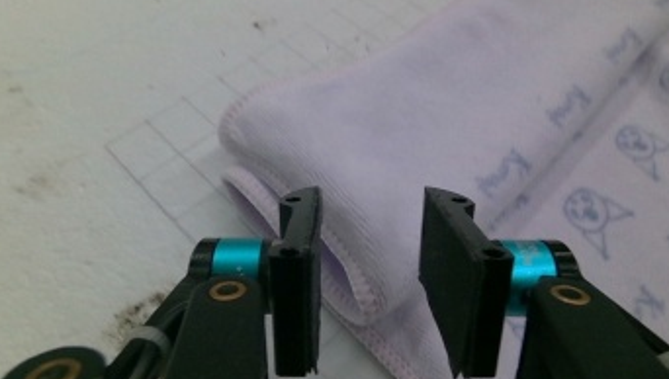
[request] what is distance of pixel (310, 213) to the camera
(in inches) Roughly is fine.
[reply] about 4 inches
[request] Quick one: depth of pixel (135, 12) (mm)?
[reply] about 219 millimetres
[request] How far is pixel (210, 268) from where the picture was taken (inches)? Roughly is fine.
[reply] about 3 inches
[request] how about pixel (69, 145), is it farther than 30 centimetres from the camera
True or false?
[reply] false
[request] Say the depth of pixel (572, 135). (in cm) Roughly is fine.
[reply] about 19 centimetres
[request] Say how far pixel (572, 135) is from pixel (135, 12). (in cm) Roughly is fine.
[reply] about 22 centimetres
